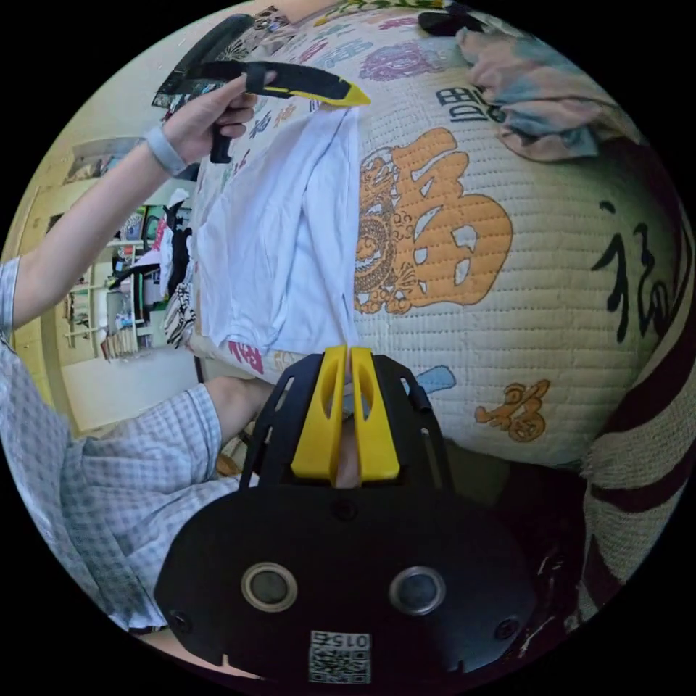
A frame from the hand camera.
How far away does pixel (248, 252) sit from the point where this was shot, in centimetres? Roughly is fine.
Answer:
Pixel (248, 252) has a depth from the camera of 26 centimetres.
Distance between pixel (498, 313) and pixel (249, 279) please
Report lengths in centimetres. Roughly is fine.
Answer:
The Euclidean distance from pixel (498, 313) to pixel (249, 279) measures 30 centimetres.
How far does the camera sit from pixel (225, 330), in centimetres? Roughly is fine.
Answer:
Pixel (225, 330) lies at roughly 35 centimetres from the camera.
